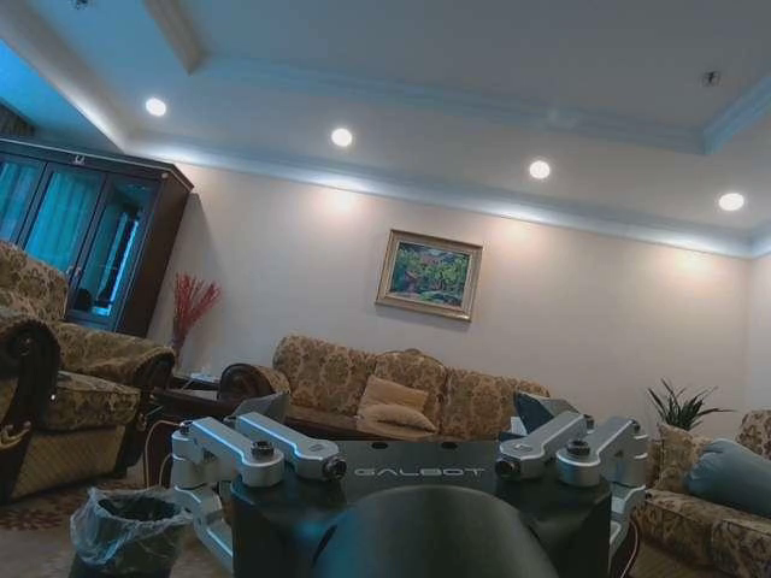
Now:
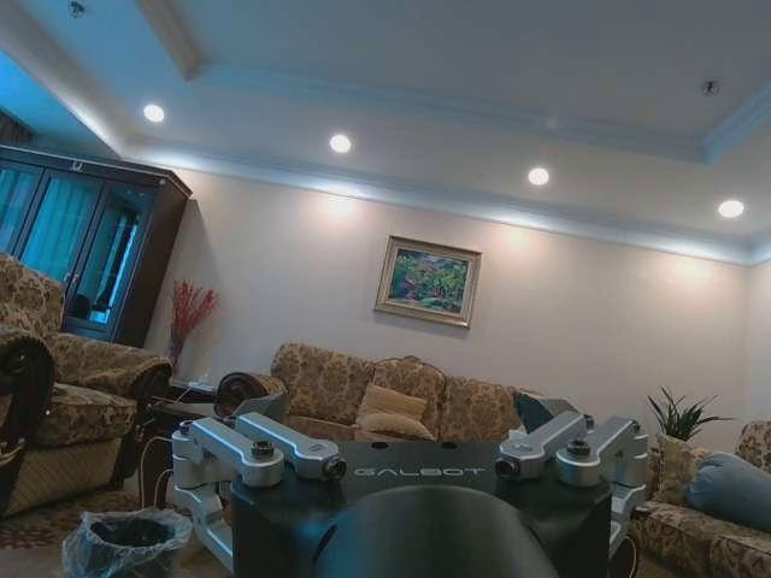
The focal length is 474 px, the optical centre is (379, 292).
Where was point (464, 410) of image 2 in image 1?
[465, 402]
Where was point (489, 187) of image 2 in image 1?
[490, 180]
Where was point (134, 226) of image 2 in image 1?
[135, 222]
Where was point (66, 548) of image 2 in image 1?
[75, 522]
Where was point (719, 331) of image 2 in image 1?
[720, 324]
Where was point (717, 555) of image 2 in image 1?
[718, 538]
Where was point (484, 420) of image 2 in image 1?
[486, 412]
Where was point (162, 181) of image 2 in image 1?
[164, 174]
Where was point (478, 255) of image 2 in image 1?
[479, 249]
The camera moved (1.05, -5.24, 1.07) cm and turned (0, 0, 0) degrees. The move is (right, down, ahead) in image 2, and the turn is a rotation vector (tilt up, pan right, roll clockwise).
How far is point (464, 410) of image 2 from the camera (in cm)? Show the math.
Match in image 1: (465, 402)
Lens distortion: small
Corrected for the turn = (465, 402) rotated by (0, 0, 0) degrees = (465, 402)
Shift in y = 402 − 410 = -8 px, too small to triangulate
Depth by eye ≈ 335.0 cm
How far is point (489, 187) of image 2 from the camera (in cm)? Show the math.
Match in image 1: (490, 180)
Lens distortion: small
Corrected for the turn = (490, 180) rotated by (0, 0, 0) degrees = (490, 180)
Shift in y = 180 − 187 = -7 px, too small to triangulate
Depth by eye ≈ 393.2 cm
